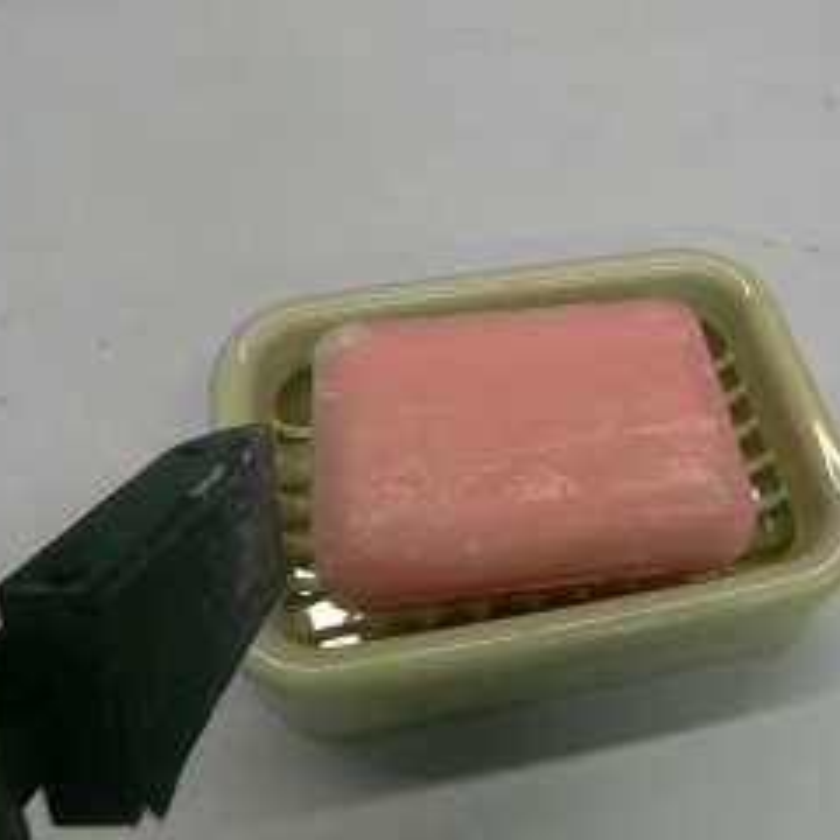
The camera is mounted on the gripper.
The pink soap bar is how far from the camera? Use cm. Round it.
13

How far does the pink soap bar extend at its longest? Use cm. Round it.
7

How wide do my fingers need to spread to hold the pink soap bar? Use cm. Round it.
5

Using depth, how far is the pink soap bar at <526, 456> from the pale green soap dish at <358, 673>? Use cm. Round it.
5

Work out how far the pale green soap dish is from the camera's viewpoint. Use cm. Round it.
13

